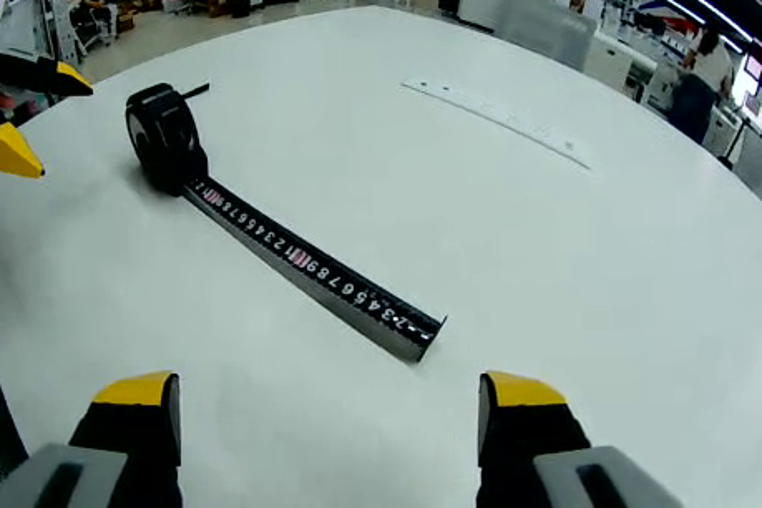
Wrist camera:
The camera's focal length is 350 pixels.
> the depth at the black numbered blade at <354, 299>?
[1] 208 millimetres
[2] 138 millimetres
1
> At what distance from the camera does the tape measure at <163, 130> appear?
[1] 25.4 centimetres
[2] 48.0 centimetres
1
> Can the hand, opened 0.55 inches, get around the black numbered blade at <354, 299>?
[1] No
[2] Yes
1
